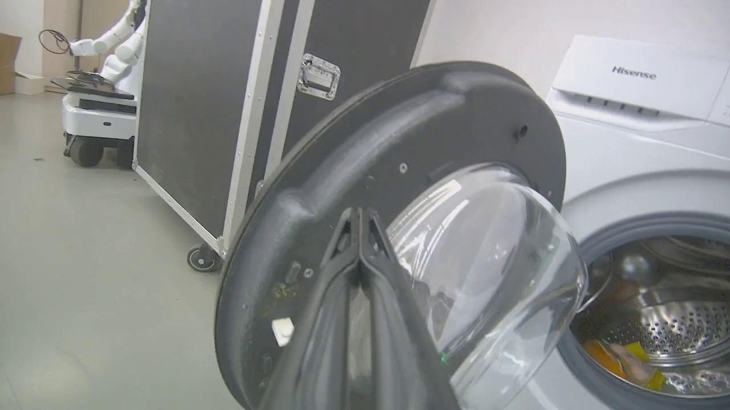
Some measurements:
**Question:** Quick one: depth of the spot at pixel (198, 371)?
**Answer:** 63.9 centimetres

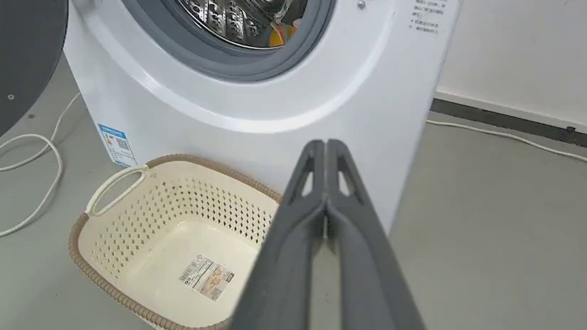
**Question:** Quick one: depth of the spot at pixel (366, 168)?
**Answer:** 49.1 centimetres

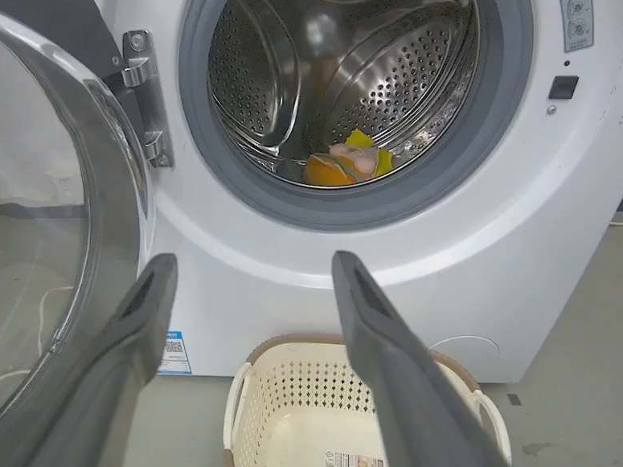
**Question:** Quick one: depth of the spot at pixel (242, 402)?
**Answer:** 49.1 centimetres

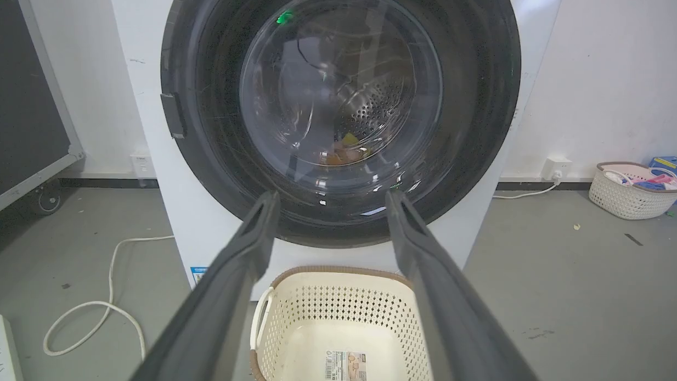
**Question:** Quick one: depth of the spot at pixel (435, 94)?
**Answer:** 42.2 centimetres

